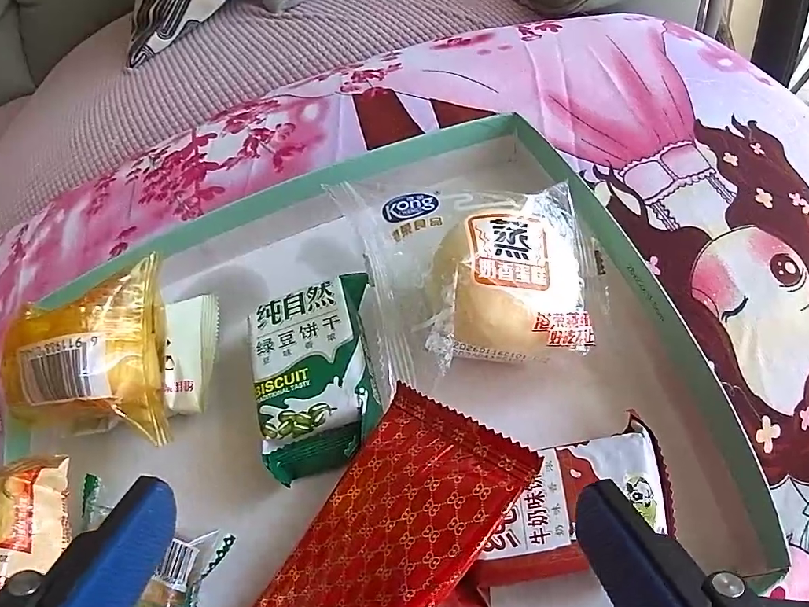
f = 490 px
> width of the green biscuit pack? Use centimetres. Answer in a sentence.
I'd put it at 4.3 centimetres.
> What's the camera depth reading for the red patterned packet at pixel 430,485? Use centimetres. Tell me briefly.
13.3 centimetres, roughly.
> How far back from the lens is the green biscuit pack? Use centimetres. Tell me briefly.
About 16.7 centimetres from the camera.
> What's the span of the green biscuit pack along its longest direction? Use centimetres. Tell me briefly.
About 7.1 centimetres, I think.
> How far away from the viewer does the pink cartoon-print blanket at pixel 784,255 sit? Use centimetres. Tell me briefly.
16.9 centimetres.
